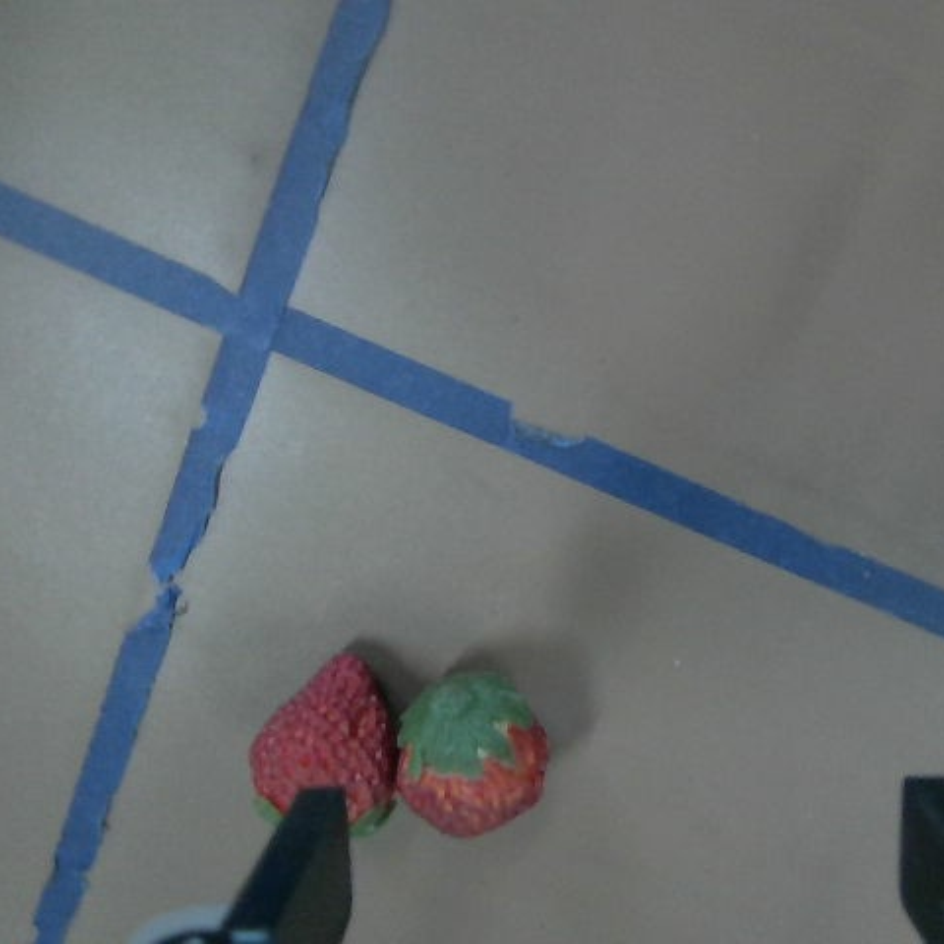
> Distance and direction, both horizontal and vertical, from the gripper's aim to the green leafy cap at (x=461, y=716)? Round it.
3 cm to the left, then 1 cm up
> Is the green leafy cap at (x=461, y=716) beyond where the jaws end up after a 1 cm advance along their pointing direction? Write 1 for yes and 0 for no.
1
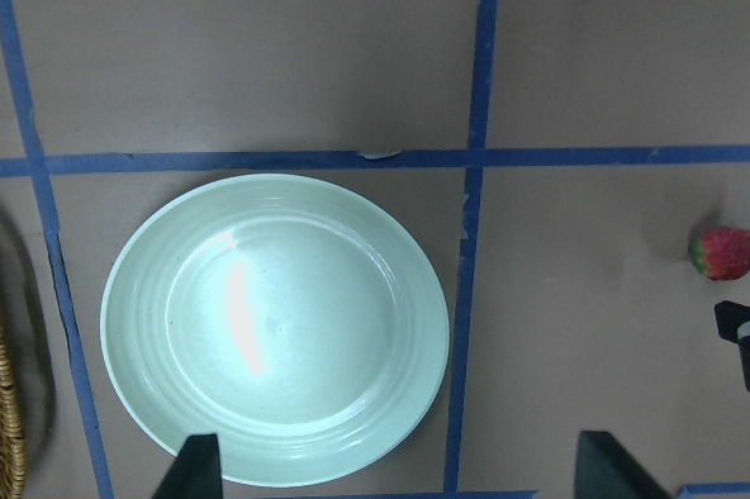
> Distance and direction, both horizontal and vertical, from the gripper's aim to the strawberry at (x=720, y=252)? Round it.
19 cm to the right, then 3 cm up
> Is the plate at (x=275, y=317) beyond where the jaws end up after a 30 cm advance along their pointing direction? Write 1 for yes and 0 for no.
0
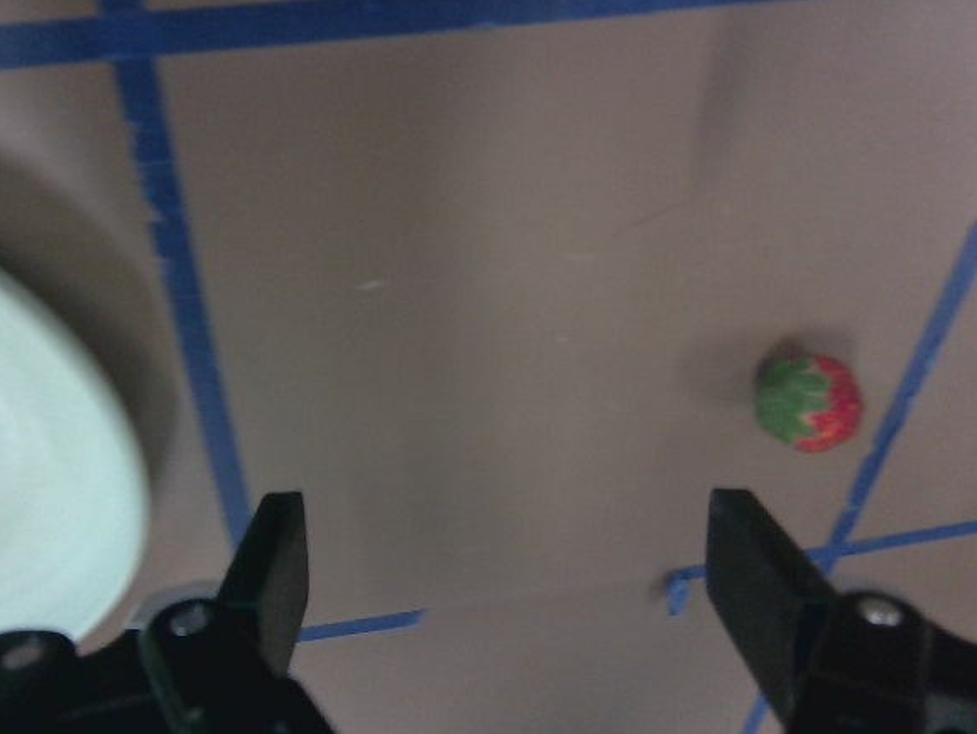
> Is the plate at (x=21, y=484) beyond where the jaws end up after a 10 cm advance along their pointing direction? Write 1 for yes and 0 for no.
0
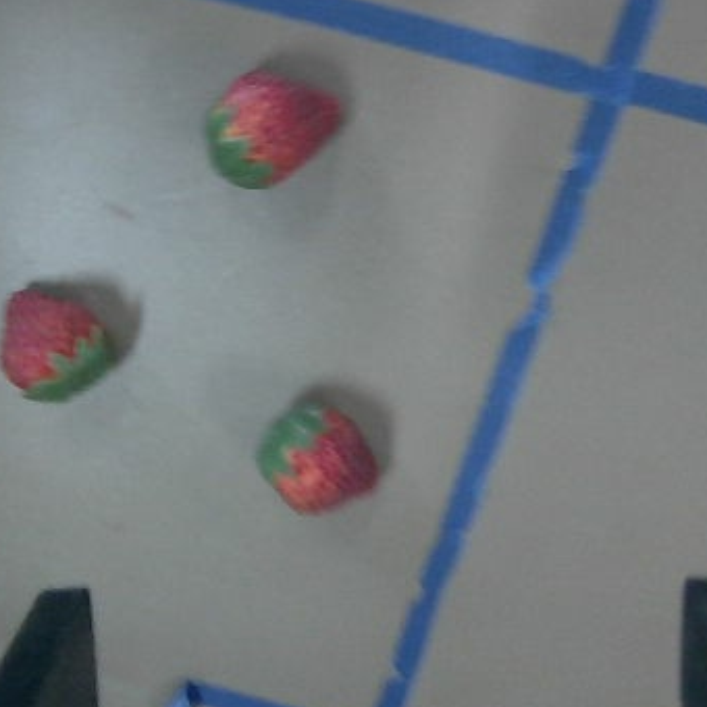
> Is the strawberry at (x=271, y=121) beyond where the jaws end up after a 6 cm advance along their pointing direction? Write 1 for yes and 0 for no.
1
